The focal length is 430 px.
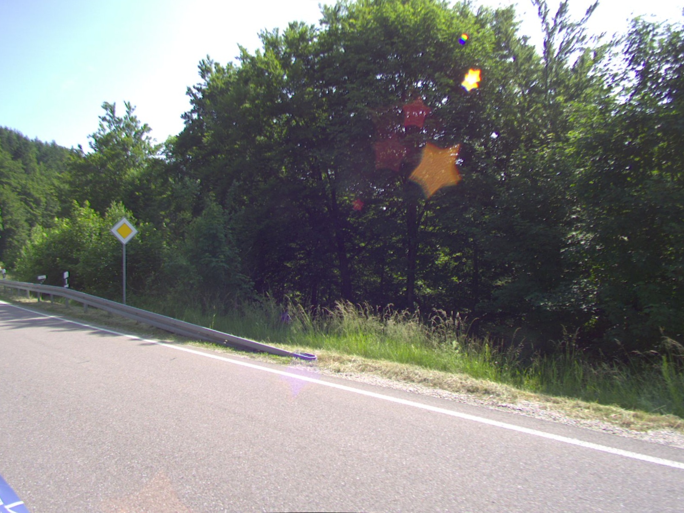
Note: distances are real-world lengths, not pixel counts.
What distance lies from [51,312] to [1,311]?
6.82ft

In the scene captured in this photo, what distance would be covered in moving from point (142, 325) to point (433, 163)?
11.1m

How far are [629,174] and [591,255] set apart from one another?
199 cm

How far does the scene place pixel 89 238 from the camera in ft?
70.9

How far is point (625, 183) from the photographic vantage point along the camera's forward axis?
10.4 m

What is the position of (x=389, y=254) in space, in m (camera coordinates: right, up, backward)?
(2.54, 0.11, -23.16)

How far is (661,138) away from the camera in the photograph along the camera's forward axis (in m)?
9.37

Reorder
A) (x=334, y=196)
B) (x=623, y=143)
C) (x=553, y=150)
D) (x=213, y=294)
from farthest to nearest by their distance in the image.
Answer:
(x=334, y=196) → (x=213, y=294) → (x=553, y=150) → (x=623, y=143)

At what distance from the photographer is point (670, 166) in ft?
33.4

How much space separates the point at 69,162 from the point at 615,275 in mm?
68354

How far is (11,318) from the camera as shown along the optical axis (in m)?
12.1

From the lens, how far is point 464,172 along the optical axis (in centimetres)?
1614

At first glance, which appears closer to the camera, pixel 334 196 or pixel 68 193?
pixel 334 196

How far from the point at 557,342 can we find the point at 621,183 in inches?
207

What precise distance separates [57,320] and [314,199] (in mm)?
10991

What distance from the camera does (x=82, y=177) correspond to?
54.6 m

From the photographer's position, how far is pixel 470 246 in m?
15.8

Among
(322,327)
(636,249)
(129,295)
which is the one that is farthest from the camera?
(322,327)

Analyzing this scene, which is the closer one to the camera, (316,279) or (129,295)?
(129,295)

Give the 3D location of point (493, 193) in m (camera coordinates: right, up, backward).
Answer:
(5.82, 2.34, -16.78)

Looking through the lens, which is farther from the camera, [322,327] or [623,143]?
[322,327]

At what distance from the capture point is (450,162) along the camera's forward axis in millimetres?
16677

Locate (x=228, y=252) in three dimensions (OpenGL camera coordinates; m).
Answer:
(-3.81, 0.13, -14.12)
